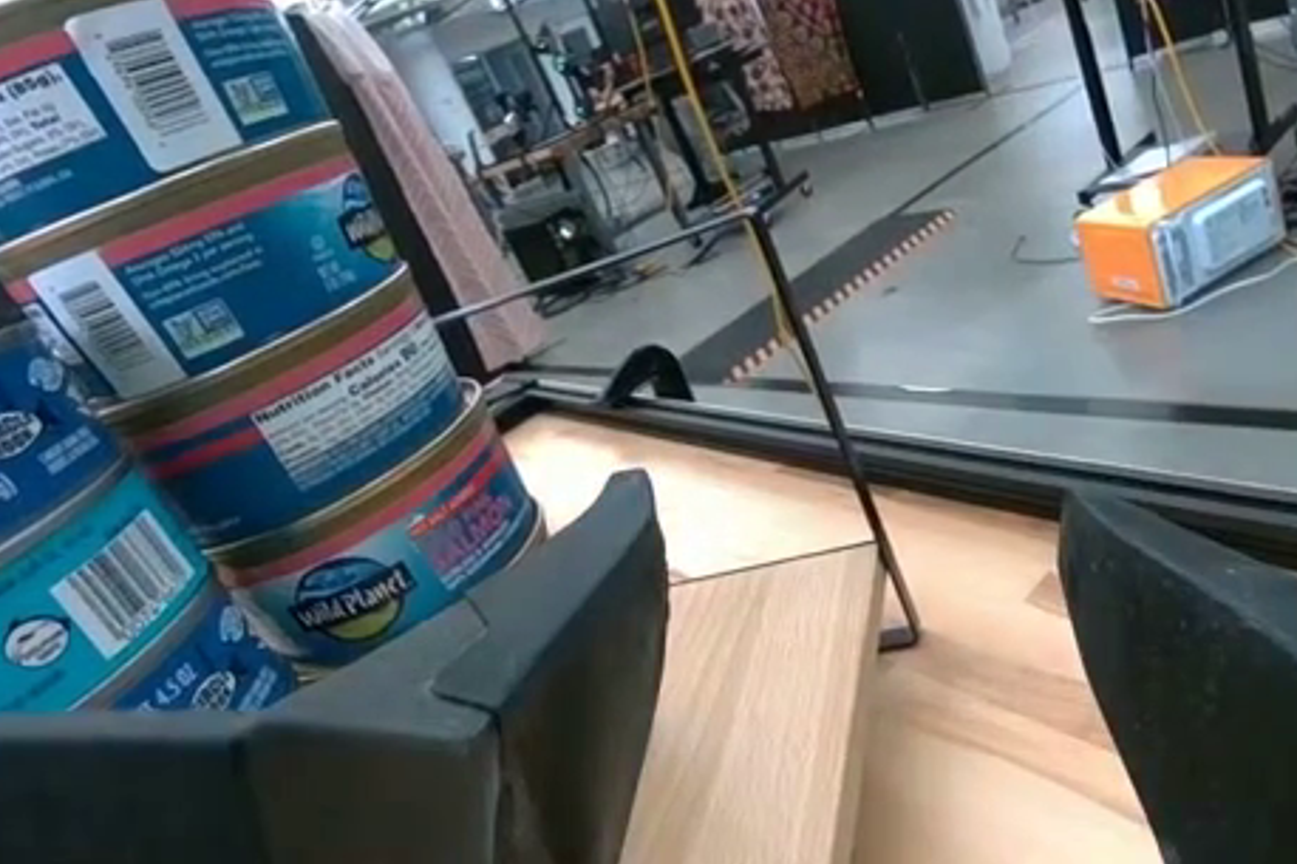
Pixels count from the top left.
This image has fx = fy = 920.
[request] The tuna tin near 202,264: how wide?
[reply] 41 mm
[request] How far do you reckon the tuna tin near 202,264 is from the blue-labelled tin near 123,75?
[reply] 41 mm
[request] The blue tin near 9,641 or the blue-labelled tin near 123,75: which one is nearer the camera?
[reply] The blue tin
